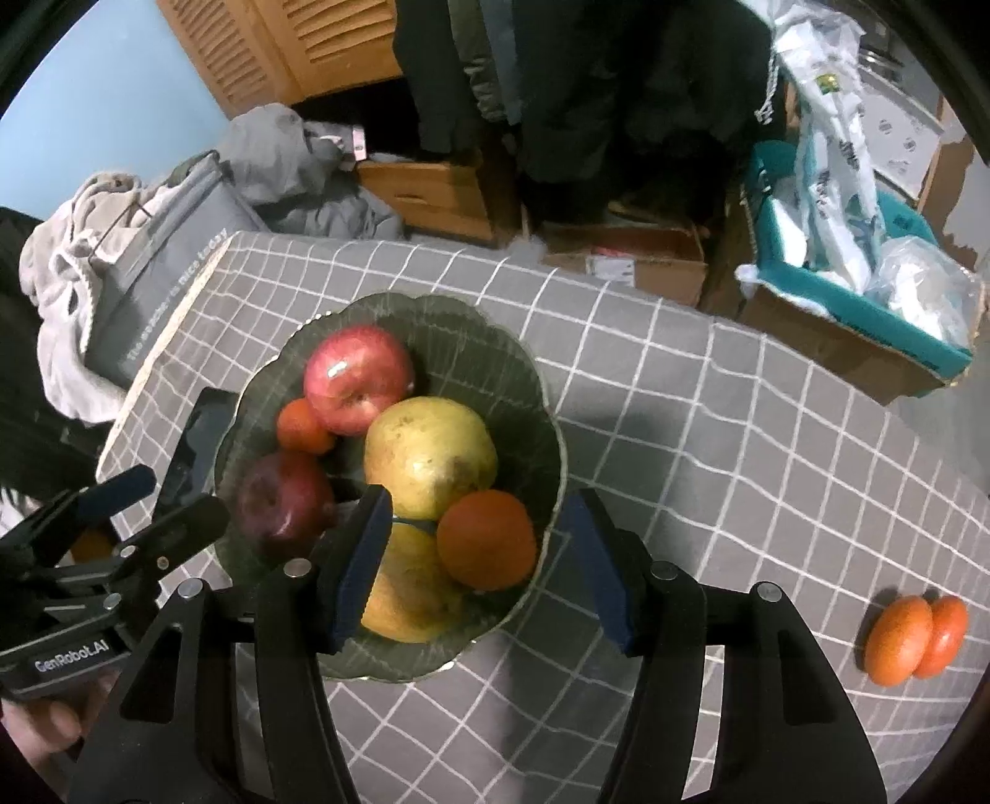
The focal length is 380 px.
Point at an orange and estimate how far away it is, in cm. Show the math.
Position in the image: (487, 538)
Edges: (437, 551), (534, 531)
Apparent size = sqrt((534 - 437)**2 + (551 - 531)**2) = 99 px
Physical size ~ 4.2 cm
Distance from the camera = focal length * physical size / apparent size = 380 * 4.2 / 99 = 16.1 cm
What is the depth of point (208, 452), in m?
0.287
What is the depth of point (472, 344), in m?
0.258
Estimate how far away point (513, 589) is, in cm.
15.2
